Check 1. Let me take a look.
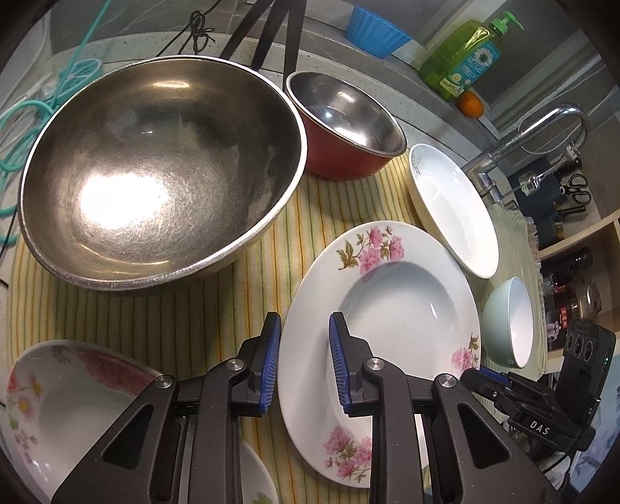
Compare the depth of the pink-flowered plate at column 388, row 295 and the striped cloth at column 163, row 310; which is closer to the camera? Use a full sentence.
Between the pink-flowered plate at column 388, row 295 and the striped cloth at column 163, row 310, the one closer to the camera is the striped cloth.
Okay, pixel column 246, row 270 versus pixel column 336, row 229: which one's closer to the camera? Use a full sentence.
Comparing pixel column 246, row 270 with pixel column 336, row 229, the nearer to the camera is pixel column 246, row 270.
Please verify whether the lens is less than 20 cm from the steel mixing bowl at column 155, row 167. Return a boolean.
True
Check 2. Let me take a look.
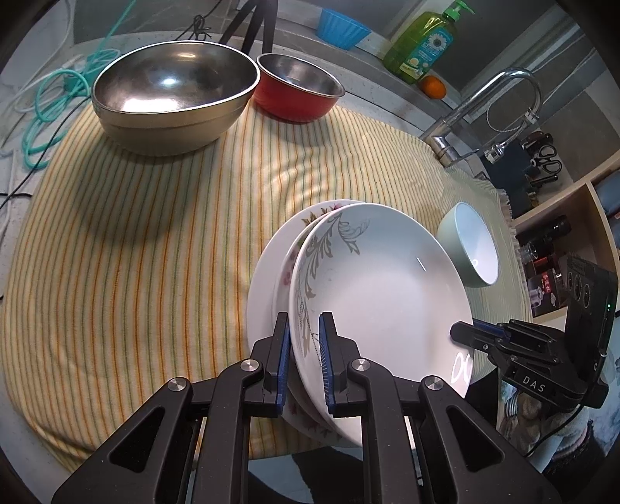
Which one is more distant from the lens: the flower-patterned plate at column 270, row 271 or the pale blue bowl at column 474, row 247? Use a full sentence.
Depth comparison of the flower-patterned plate at column 270, row 271 and the pale blue bowl at column 474, row 247: the farther is the pale blue bowl.
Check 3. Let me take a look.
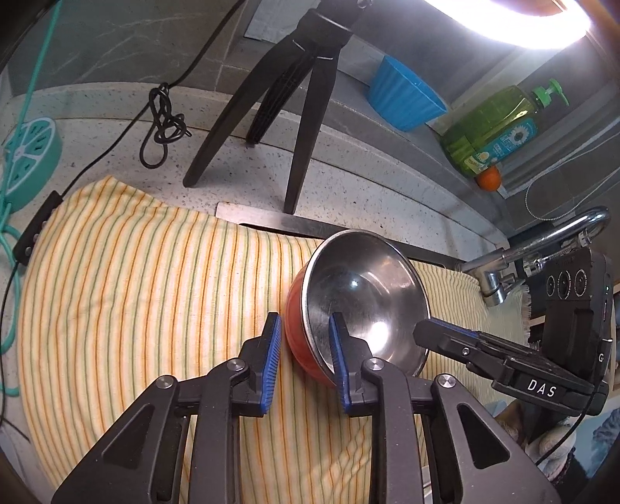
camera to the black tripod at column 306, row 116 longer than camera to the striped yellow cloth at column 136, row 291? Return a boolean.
True
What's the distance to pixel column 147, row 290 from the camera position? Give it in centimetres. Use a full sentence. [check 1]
Pixel column 147, row 290 is at a depth of 6.1 cm.
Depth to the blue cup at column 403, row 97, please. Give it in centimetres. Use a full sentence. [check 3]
The distance from the camera to the blue cup at column 403, row 97 is 22.0 cm.
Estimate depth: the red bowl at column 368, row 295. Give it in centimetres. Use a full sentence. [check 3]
The distance from the camera to the red bowl at column 368, row 295 is 18.3 cm.
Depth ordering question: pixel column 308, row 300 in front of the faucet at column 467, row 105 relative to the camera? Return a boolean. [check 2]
True
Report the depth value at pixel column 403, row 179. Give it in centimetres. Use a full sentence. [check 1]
From where the picture was taken, pixel column 403, row 179 is about 24.8 cm away.
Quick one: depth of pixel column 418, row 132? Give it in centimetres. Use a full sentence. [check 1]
The range from the camera to pixel column 418, row 132 is 39.8 cm.
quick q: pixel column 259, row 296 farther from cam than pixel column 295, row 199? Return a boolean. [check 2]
False
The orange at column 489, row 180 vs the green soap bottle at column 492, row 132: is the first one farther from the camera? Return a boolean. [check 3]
True
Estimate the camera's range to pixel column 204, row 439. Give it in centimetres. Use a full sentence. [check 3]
In camera coordinates, pixel column 204, row 439 has a depth of 4.4 cm.
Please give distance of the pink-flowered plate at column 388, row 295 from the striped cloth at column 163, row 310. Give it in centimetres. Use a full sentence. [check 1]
Taking depth into account, the pink-flowered plate at column 388, row 295 and the striped cloth at column 163, row 310 are 15.3 cm apart.
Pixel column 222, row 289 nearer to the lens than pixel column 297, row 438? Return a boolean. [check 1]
False
